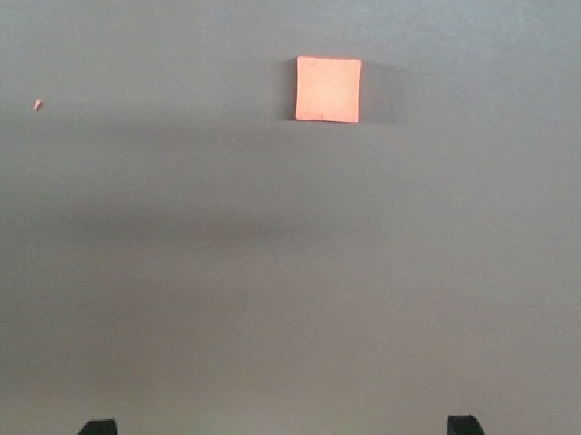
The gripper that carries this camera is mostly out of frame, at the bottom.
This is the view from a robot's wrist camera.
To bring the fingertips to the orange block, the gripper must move 2.1 centimeters to the right, 15.3 centimeters up and 39.2 centimeters forward.
